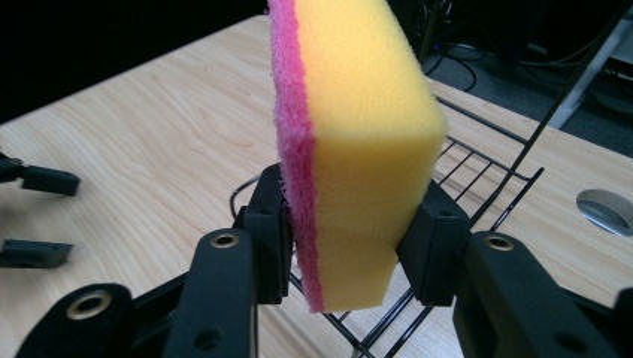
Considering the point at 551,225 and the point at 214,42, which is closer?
the point at 551,225

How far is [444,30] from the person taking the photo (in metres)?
1.634

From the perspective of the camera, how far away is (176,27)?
2.126ft

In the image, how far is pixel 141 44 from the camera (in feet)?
2.044

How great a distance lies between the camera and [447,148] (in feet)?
1.085

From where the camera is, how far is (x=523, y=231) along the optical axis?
0.266 m

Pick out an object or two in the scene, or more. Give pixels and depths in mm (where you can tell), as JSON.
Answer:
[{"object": "small round grey disc", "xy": [608, 209], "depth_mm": 292}, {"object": "black wire rack", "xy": [487, 158]}]

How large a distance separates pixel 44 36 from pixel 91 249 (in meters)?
0.463

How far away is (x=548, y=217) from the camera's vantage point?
0.902 feet

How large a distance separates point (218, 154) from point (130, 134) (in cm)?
11.3

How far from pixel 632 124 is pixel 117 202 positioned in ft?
6.059

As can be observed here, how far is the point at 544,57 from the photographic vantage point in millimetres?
1654

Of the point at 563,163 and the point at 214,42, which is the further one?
the point at 214,42

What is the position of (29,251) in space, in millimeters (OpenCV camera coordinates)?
(-206, 52, 231)

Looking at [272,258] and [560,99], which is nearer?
[272,258]

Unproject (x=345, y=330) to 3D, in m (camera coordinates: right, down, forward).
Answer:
(0.016, 0.084, 0.179)

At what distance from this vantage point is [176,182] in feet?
1.035

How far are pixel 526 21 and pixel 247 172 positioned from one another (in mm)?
1412
